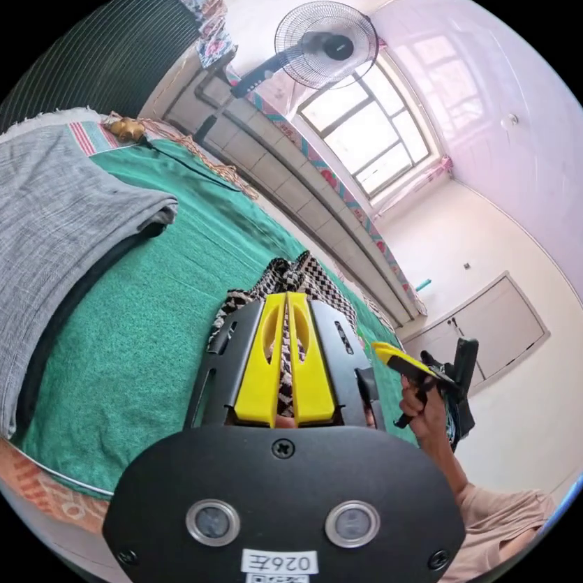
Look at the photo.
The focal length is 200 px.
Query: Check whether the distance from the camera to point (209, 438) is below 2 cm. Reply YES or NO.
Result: NO
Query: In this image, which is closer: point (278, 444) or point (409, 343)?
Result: Point (278, 444) is nearer.
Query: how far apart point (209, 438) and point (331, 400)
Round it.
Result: Estimated: 4 cm.
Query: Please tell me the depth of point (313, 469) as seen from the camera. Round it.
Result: Around 4 cm.
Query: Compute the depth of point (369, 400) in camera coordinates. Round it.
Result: The camera is 6 cm from point (369, 400).
